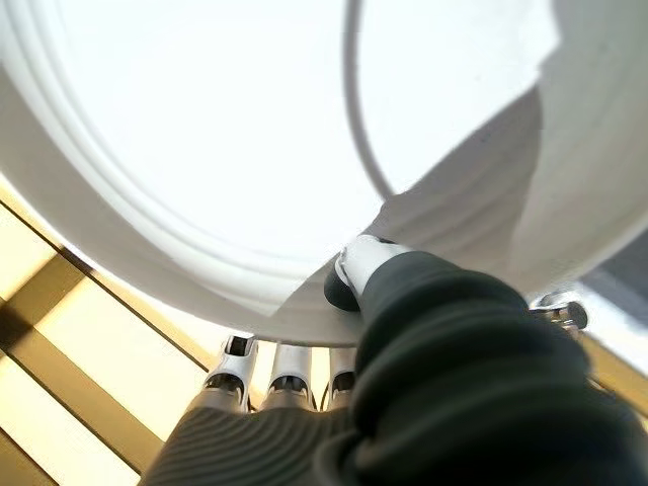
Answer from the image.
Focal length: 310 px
For this image, is pixel (443,359) less than 7.5 cm away from the camera?
yes
What depth does the camera see pixel (492,355) at (cm)? Round it. Reply in plain English.
That's 4 cm.
Tell me the depth offset from pixel (438,370) to pixel (616,261). (Unit: cm) Round it. Reply in plain English.
Just about 41 cm.
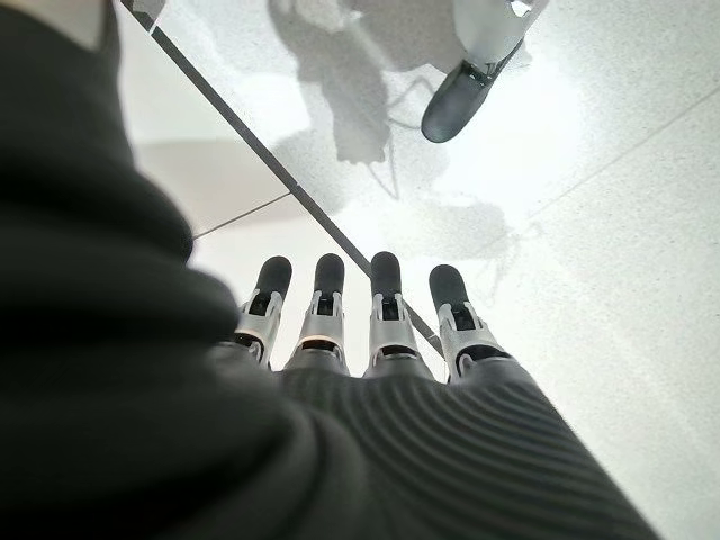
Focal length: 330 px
For this image, is the pale floor located at (584,236) less than 100 cm away from the camera?
yes
What depth does the camera see pixel (550,199) at (cm)? Round it. Reply in plain English.
That's 52 cm.
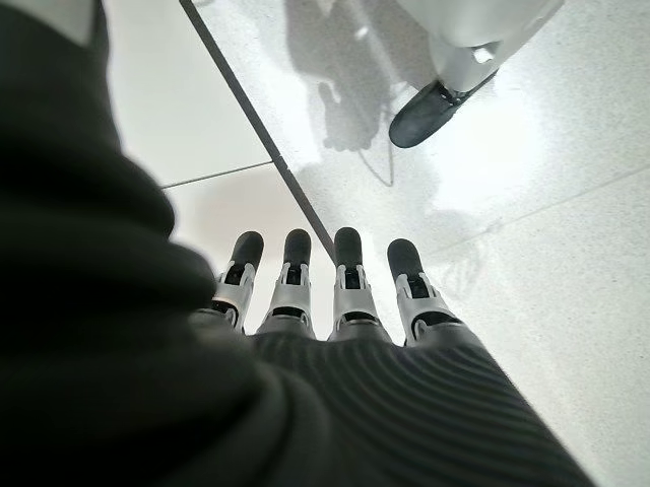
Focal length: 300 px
For this image, is the floor located at (548,233) less than 29 cm away from the camera?
no
What depth does the camera see pixel (515,110) at (cm)? Round it. Reply in plain English.
That's 45 cm.
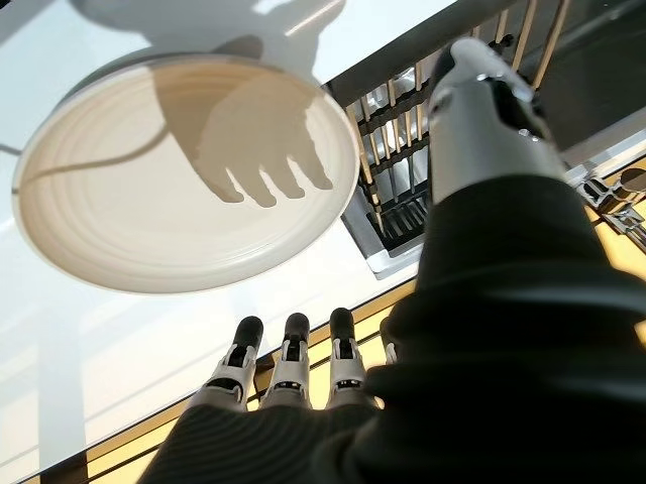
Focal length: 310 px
For this image, is pixel (90,84) less than 9 cm away from the camera?
no
What depth does the camera see pixel (172,55) at (cm)? Round it. Reply in plain English.
That's 15 cm.
